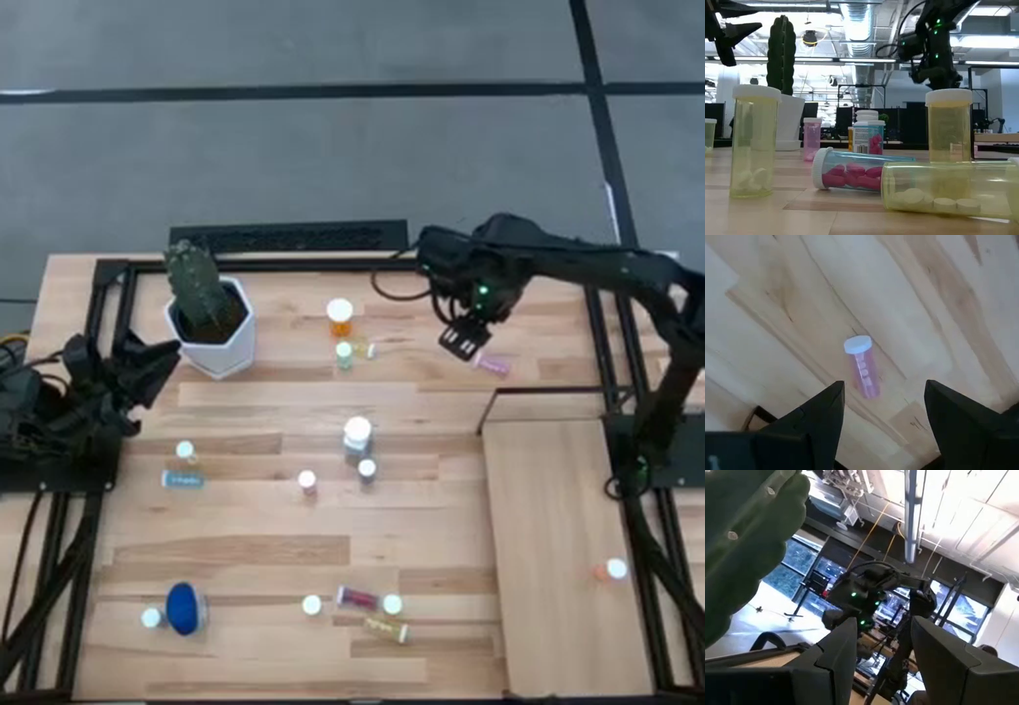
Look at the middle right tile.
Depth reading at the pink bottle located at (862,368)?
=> 0.226 m
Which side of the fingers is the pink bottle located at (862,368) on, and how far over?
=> left 0.014 m
